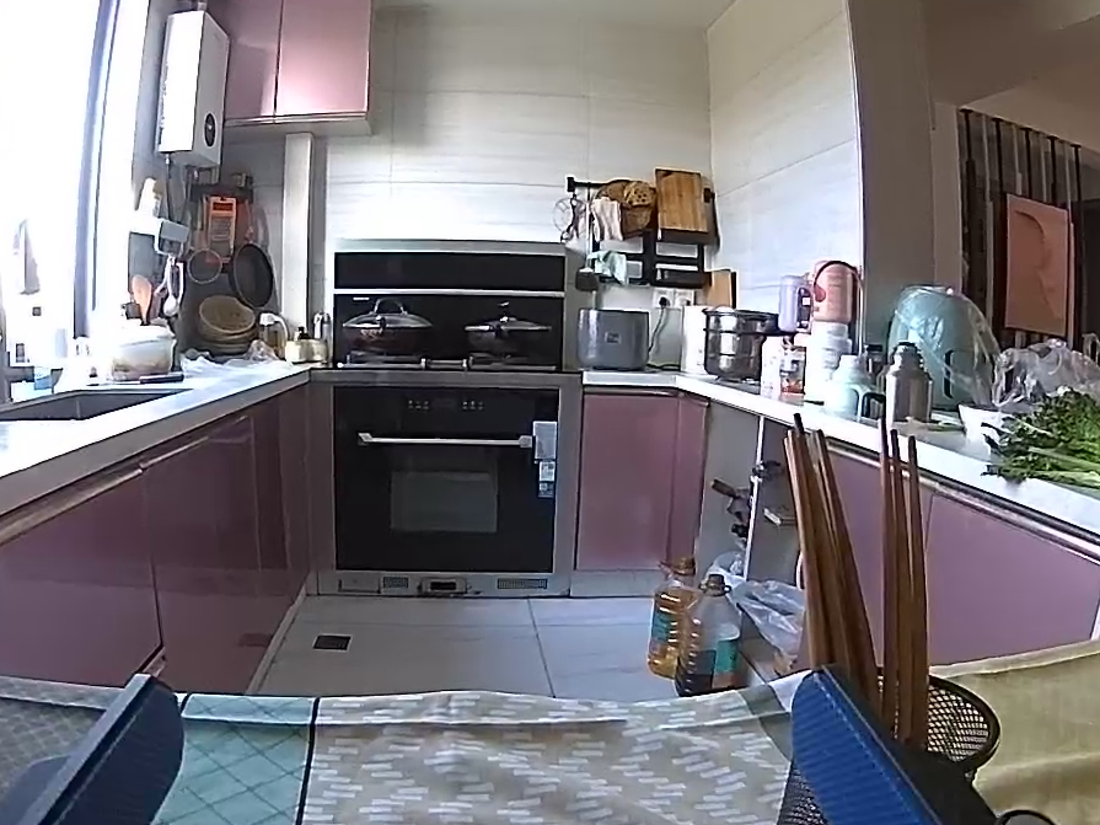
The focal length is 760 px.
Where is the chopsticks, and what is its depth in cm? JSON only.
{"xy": [896, 590], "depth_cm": 29.9}
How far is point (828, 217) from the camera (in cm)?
194.1
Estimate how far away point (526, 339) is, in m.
2.60
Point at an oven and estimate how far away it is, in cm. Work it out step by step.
Pixel: (446, 472)
Edges: (329, 481), (577, 483)
Size in the image = √((577 − 329)² + (483 − 481)²) = 248 px
Real size ≈ 83.0 cm
Distance = focal length × real size ÷ size in the image = 760 × 83.0 ÷ 248 = 254.4 cm
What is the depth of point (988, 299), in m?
3.05
